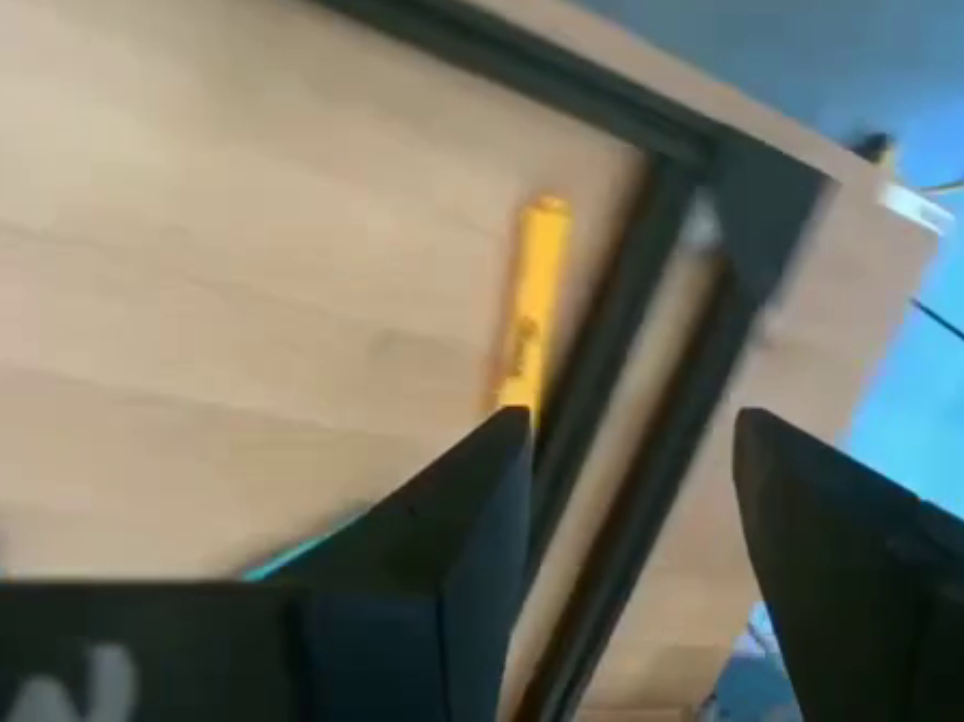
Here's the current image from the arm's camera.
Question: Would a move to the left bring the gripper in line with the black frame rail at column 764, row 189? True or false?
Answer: false

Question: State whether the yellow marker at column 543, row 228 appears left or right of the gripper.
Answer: left

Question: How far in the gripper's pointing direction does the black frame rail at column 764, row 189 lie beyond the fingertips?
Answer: 0.199 metres

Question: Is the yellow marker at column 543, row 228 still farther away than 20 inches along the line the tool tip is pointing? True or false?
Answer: false

